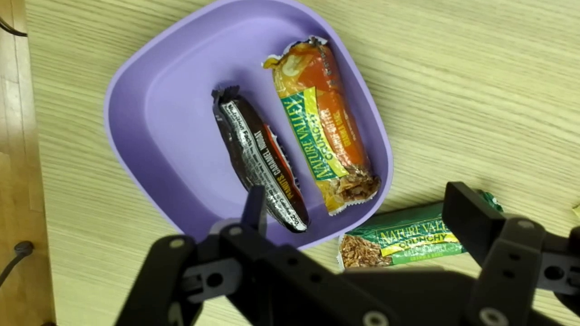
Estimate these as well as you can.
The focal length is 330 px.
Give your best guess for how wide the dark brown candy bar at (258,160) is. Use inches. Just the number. 1.4
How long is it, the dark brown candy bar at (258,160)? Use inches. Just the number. 4.6
